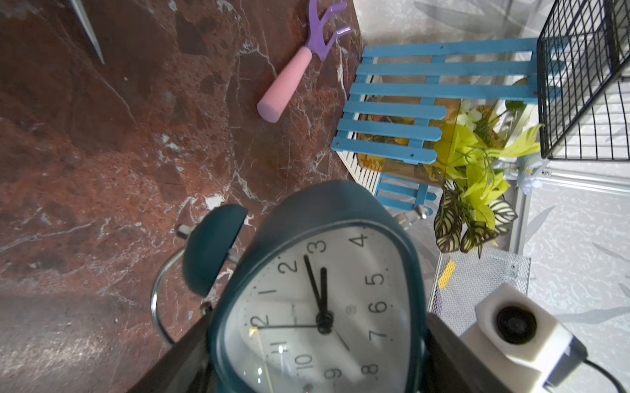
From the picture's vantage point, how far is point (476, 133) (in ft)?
1.254

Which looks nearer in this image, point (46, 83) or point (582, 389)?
point (46, 83)

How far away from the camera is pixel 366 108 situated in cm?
41.5

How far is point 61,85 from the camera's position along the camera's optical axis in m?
0.133

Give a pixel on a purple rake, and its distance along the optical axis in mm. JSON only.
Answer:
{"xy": [296, 63], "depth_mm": 274}

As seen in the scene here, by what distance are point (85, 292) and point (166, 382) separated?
15.2cm

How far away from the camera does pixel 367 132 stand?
0.400 meters

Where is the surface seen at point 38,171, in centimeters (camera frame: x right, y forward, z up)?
(-15.2, 13.3, 1.3)

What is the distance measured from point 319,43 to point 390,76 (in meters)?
0.174

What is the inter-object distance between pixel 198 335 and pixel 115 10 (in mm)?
183

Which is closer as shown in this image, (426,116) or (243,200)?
(243,200)

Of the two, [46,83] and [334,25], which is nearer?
[46,83]

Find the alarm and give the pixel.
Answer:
(322, 299)

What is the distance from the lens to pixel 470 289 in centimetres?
63.0

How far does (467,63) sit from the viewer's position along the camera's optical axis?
0.365 metres

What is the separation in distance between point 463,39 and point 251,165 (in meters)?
0.438

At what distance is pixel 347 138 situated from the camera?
16.18 inches

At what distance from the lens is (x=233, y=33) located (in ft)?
0.707

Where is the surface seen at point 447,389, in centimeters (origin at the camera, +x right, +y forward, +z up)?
(3.9, 7.0, -5.3)
